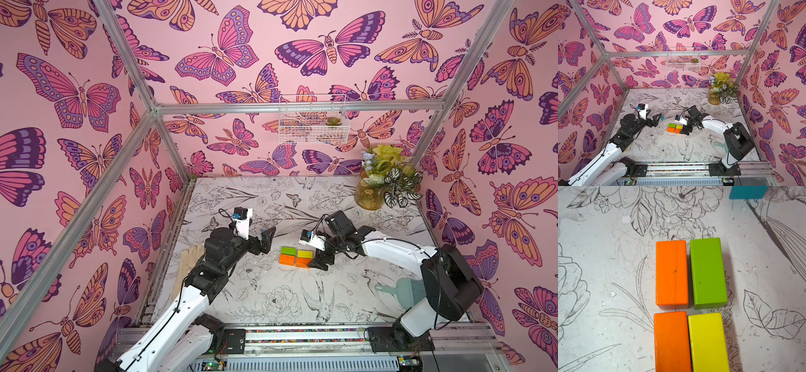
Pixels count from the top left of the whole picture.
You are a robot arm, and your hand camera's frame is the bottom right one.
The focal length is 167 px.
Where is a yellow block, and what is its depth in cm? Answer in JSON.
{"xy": [709, 353], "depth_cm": 14.1}
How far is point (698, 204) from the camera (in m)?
0.207
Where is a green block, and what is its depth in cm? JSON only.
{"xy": [706, 271], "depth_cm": 15.6}
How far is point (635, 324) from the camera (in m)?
0.178
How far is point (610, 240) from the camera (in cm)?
20.1
